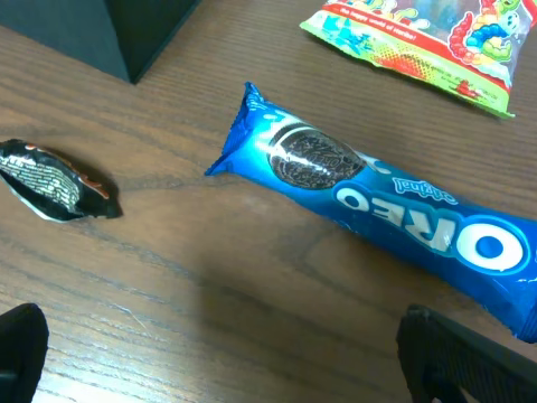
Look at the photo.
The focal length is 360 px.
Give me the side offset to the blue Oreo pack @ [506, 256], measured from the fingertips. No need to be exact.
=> right by 5 inches
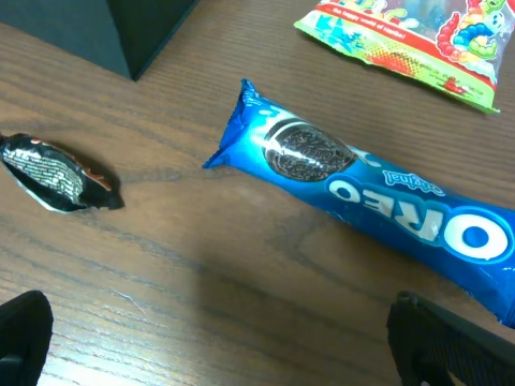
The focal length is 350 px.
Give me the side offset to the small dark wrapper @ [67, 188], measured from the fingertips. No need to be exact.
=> left by 3 inches
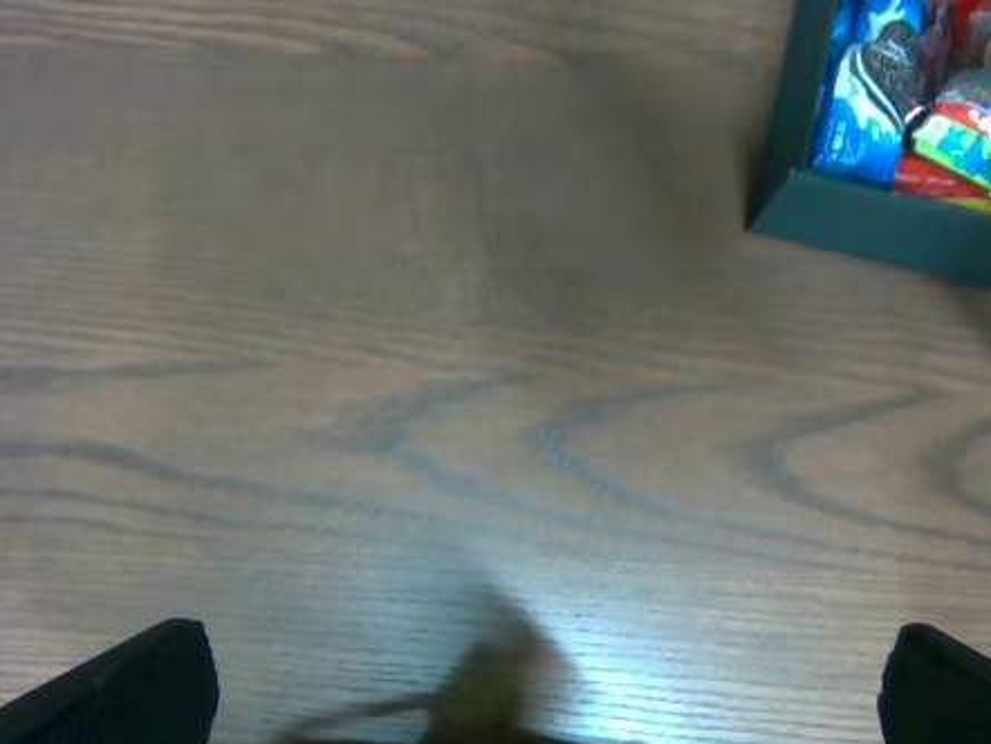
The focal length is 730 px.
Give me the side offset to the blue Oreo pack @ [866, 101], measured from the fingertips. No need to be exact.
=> right by 6 inches
